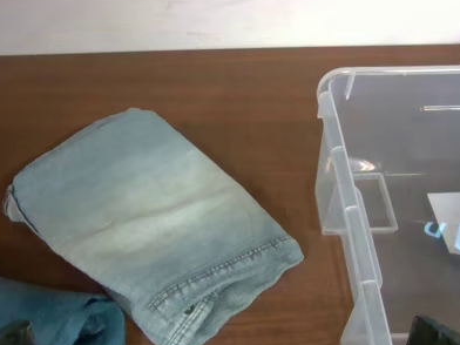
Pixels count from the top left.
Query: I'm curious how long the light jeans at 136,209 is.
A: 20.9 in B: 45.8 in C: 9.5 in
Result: C
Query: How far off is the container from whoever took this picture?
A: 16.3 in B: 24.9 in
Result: A
